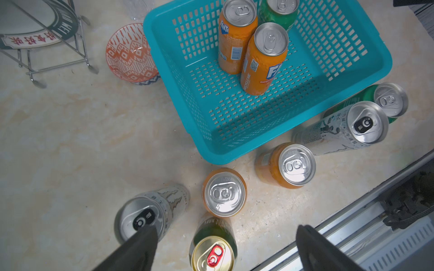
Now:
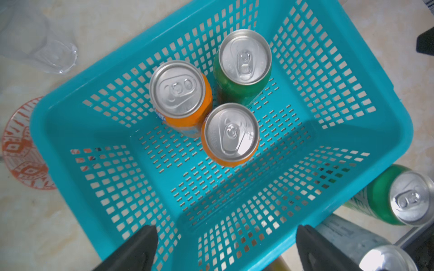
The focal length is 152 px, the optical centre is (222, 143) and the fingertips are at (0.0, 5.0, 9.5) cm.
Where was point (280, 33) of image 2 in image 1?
[302, 7]
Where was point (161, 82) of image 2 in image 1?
[230, 5]
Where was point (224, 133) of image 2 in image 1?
[266, 38]
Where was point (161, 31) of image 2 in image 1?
out of view
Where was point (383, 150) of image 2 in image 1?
[370, 75]
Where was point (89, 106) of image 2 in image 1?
[173, 26]
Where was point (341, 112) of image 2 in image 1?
[343, 61]
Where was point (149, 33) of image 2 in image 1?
out of view
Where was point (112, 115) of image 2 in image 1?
[182, 41]
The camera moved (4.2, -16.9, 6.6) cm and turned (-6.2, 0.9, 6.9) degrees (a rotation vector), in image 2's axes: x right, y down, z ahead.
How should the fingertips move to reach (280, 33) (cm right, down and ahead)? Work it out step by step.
In image 1: (302, 7)
Lens distortion: small, but non-square pixels can throw off triangulation
Depth ≈ 22.5 cm
Right of the camera ≈ 8.7 cm
Down from the camera ≈ -15.3 cm
Offset = (right, down, depth) − fingertips = (8.7, -15.3, 22.5) − (0.0, 5.0, 9.5) = (8.7, -20.3, 13.0) cm
Between the fingers? no
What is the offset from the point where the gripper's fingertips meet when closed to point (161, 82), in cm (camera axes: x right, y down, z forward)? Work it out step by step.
In image 1: (230, 5)
Lens distortion: small, but non-square pixels can throw off triangulation
Depth ≈ 14.7 cm
Right of the camera ≈ -5.9 cm
Down from the camera ≈ -5.5 cm
Offset = (right, down, depth) − fingertips = (-5.9, -5.5, 14.7) − (0.0, 5.0, 9.5) = (-5.9, -10.5, 5.2) cm
Between the fingers? no
